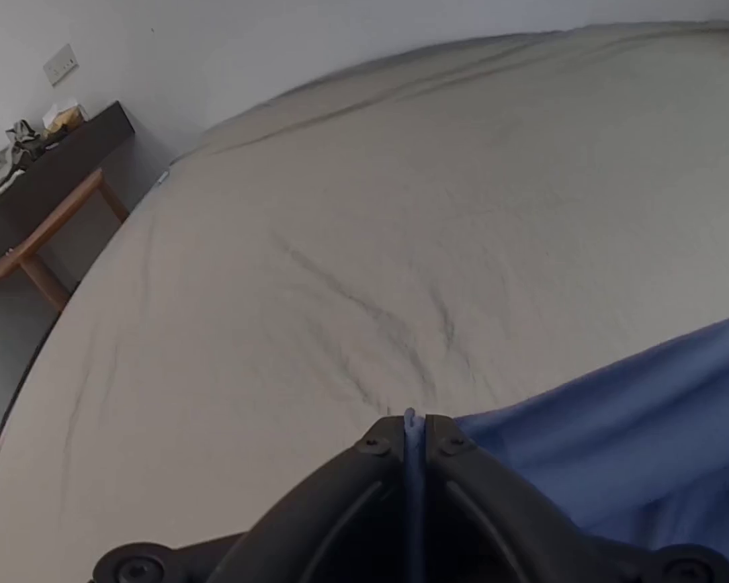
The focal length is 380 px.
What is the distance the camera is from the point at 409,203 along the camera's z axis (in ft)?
1.471

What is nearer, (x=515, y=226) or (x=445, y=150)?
(x=515, y=226)

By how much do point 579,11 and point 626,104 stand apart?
655 mm

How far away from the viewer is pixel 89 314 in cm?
55.4

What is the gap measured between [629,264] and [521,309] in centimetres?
11.0

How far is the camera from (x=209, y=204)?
2.164 ft

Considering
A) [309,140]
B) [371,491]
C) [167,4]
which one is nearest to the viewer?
[371,491]

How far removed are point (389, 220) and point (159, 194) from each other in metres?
0.685

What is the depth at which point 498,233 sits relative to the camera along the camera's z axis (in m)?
0.361

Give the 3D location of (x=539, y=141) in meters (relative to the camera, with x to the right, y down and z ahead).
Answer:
(0.234, -0.203, 0.452)

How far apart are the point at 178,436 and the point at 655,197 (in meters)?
0.536

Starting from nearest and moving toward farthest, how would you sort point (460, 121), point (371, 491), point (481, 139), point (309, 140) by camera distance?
point (371, 491)
point (481, 139)
point (460, 121)
point (309, 140)

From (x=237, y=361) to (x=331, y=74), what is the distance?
37.70 inches

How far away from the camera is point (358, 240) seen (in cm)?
43.1

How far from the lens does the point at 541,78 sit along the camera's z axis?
1.974 ft

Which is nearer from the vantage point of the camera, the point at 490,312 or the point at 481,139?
the point at 490,312

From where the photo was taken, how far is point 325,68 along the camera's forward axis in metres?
1.005

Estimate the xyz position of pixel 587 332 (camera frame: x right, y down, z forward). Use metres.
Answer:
(0.168, 0.035, 0.257)

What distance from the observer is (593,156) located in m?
0.392

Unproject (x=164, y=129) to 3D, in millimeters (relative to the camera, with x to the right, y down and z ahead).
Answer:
(-722, -543, 1157)

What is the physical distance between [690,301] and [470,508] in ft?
0.945

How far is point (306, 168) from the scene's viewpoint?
621mm
